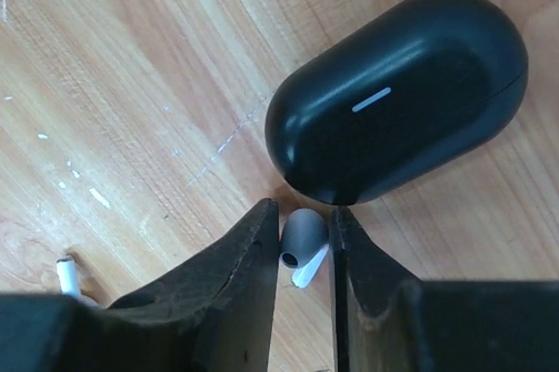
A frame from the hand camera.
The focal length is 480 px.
[request] What's the overall length of the black case? I need it in millimeters.
[reply] 65
[request] What distance separates the black case from the camera? I need it in millimeters.
[reply] 107
[request] What's the grasp width for the black case? I need it in millimeters.
[reply] 38
